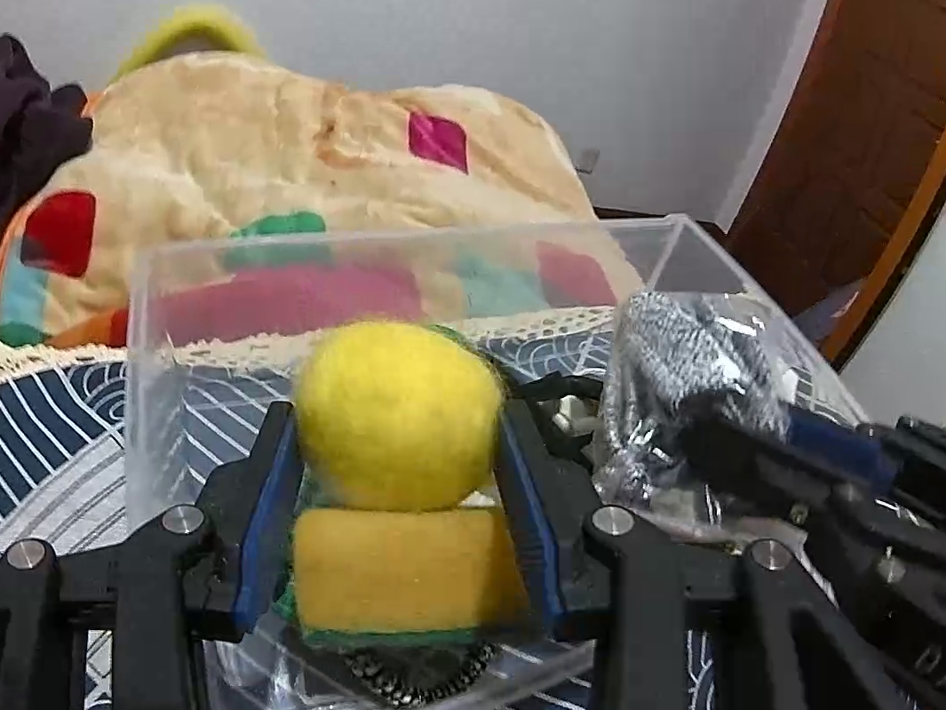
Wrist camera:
The yellow plush toy at (398, 409) is approximately 4.1 centimeters in width.
In camera coordinates, the yellow plush toy at (398, 409) has a depth of 10.1 centimeters.
